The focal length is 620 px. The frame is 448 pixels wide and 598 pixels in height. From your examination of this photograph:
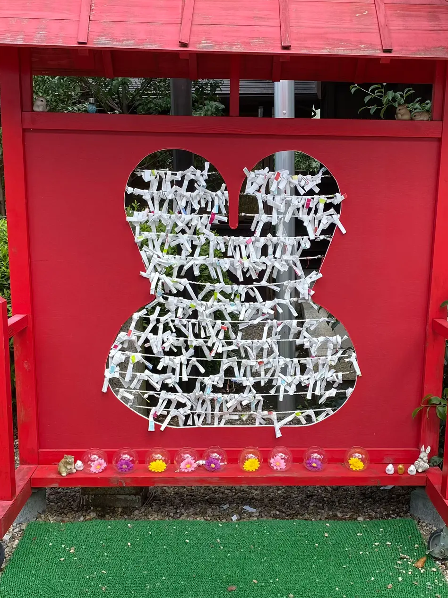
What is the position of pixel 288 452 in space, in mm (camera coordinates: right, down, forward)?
(299, 718, 2834)

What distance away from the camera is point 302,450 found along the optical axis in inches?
112

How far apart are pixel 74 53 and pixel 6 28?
1.27ft

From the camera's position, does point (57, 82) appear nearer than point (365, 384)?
No

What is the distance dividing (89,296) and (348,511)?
1621 millimetres

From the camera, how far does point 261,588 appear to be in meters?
2.35

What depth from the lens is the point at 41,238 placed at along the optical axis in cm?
279

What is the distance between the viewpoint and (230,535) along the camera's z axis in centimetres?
272

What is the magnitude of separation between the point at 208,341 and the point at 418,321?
0.97 meters

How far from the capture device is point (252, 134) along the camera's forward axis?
2.71 meters

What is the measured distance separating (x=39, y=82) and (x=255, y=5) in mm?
4939

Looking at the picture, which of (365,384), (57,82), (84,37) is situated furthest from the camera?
(57,82)

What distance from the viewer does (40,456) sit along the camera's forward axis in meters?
2.85

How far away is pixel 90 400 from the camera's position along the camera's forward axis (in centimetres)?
286

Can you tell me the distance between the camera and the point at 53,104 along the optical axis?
6831mm

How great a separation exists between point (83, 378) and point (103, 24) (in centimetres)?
145

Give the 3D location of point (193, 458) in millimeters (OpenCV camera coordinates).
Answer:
(-141, 741, 2841)

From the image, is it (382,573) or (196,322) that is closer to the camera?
(382,573)

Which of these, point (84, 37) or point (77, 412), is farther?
point (77, 412)

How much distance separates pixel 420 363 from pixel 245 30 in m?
1.58

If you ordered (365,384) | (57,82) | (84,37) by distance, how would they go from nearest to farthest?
(84,37)
(365,384)
(57,82)

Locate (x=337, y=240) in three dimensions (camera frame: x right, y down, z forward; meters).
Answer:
(0.51, -0.26, 2.78)

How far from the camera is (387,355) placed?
2.81m
